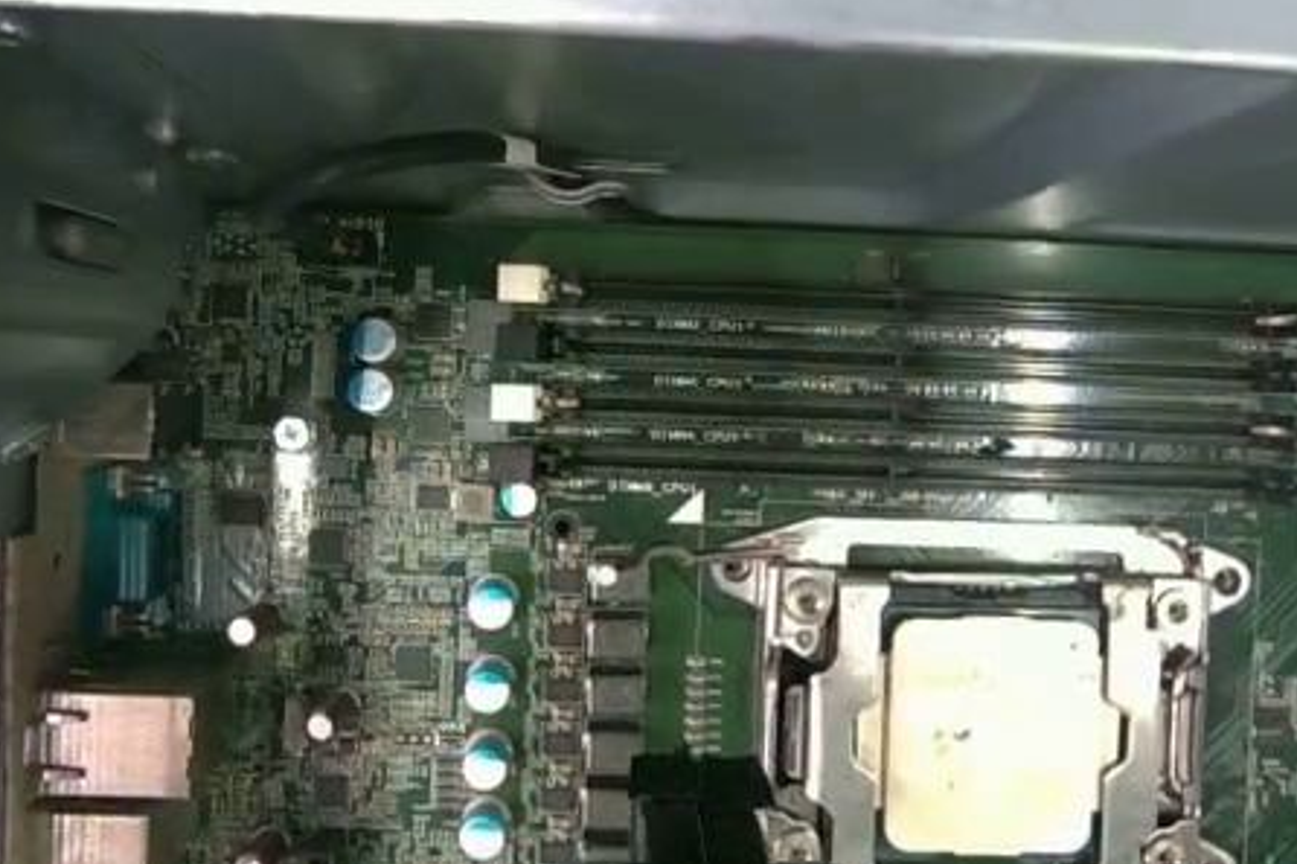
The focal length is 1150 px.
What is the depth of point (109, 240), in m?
0.139
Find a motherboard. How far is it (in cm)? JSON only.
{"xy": [1115, 580], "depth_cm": 21.3}
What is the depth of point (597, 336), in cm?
21.3
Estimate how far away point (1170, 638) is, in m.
0.215
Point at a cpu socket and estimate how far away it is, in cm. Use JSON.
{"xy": [981, 714], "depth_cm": 21.1}
